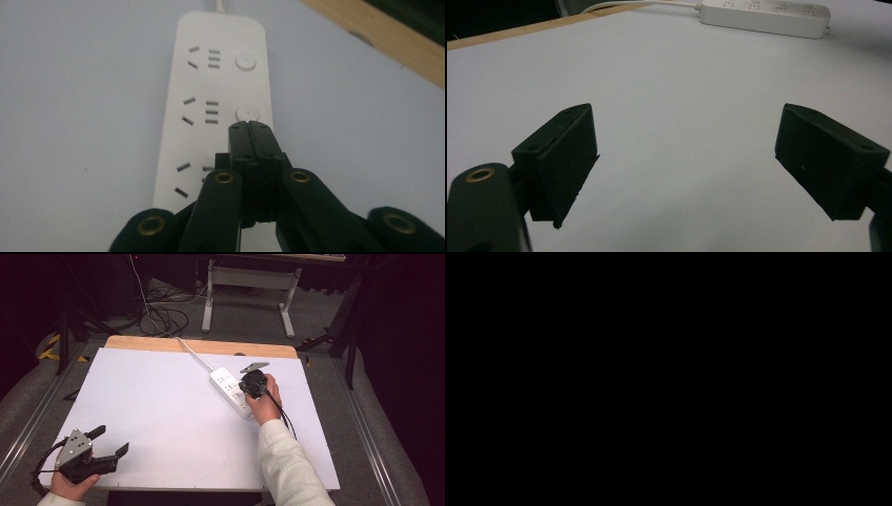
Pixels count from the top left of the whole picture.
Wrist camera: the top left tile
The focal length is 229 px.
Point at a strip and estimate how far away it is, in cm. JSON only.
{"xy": [210, 83], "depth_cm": 14.9}
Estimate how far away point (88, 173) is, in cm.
14.6
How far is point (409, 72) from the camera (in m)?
0.225
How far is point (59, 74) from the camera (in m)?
0.173
